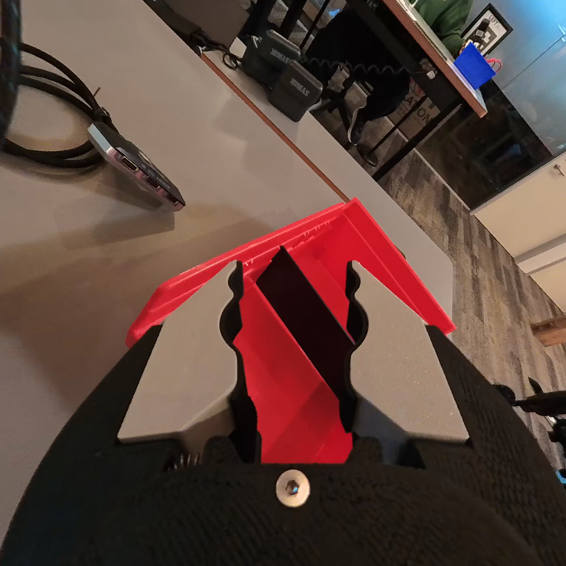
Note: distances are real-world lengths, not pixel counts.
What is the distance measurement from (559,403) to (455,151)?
3.044m

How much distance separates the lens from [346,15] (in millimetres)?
1654

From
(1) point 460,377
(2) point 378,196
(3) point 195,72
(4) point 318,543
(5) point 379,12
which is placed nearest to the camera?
(4) point 318,543

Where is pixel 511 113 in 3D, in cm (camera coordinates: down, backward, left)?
(-177.3, -296.3, -242.6)

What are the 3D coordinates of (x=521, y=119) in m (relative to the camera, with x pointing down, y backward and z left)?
(-1.714, -2.959, -2.534)

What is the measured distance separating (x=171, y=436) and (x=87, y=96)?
1.287 feet

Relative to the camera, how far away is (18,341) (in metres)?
0.214

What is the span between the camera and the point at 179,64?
471mm

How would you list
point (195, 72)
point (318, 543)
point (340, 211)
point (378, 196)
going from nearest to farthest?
point (318, 543) → point (340, 211) → point (195, 72) → point (378, 196)

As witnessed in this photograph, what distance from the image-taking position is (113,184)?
1.023 ft

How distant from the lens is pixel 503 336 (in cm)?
242.9

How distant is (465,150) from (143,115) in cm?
403.1

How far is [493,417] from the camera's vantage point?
2.46 inches

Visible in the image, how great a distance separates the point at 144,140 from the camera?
1.186 feet

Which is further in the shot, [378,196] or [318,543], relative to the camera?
[378,196]

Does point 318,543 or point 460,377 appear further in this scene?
point 460,377

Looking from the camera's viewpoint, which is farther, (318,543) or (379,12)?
(379,12)

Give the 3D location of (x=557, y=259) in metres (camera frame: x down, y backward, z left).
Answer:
(-0.292, -3.510, -3.518)

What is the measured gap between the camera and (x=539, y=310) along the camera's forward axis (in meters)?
3.391

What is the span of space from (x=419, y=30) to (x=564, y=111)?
2.776m

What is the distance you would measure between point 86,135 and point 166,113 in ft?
0.395

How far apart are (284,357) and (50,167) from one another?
29.4cm

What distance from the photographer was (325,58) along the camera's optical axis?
1.722 metres
